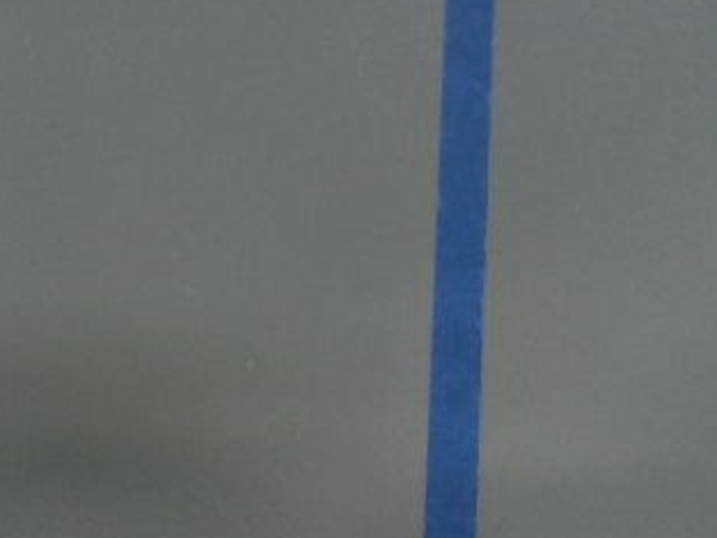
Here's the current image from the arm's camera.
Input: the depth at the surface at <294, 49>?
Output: roughly 0.224 m
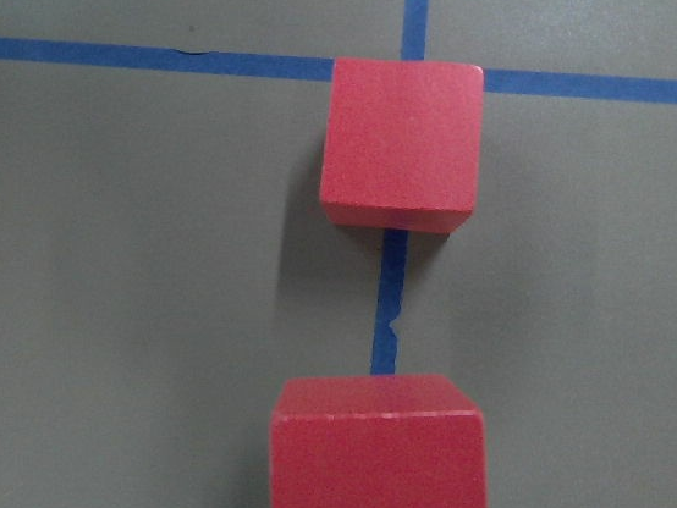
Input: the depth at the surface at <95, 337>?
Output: roughly 0.236 m
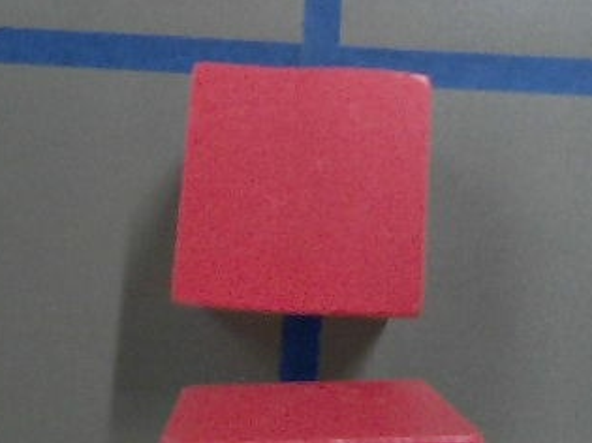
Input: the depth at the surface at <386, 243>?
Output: roughly 0.175 m
